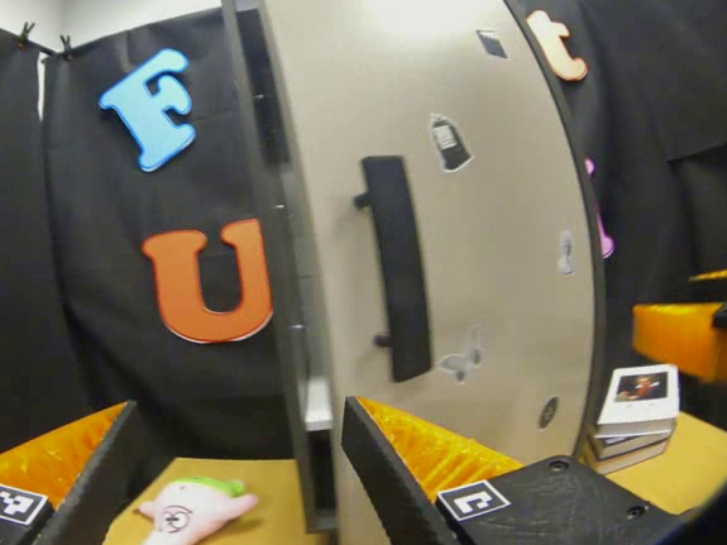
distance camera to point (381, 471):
4.4 inches
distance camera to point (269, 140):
15.8 inches
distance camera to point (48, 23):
38.1 inches
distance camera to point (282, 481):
28.1 inches
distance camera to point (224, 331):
30.9 inches
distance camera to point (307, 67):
12.1 inches
